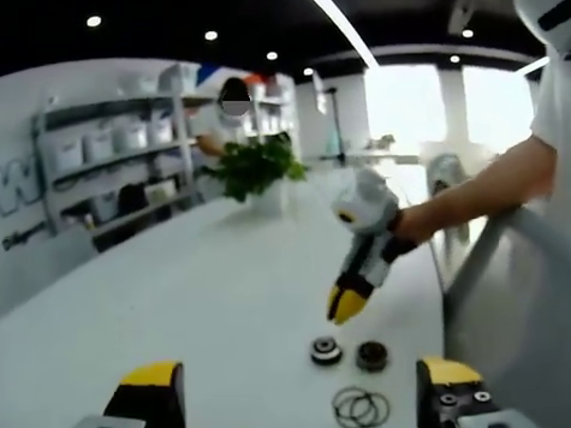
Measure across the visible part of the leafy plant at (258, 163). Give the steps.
Actual span ~ 29.7 cm
Endpoints: (217, 178), (292, 152)
Apparent span = sqrt((292 - 217)**2 + (178 - 152)**2) = 79 px
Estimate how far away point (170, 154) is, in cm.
269.9
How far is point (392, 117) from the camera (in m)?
4.43
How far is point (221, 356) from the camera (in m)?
0.33
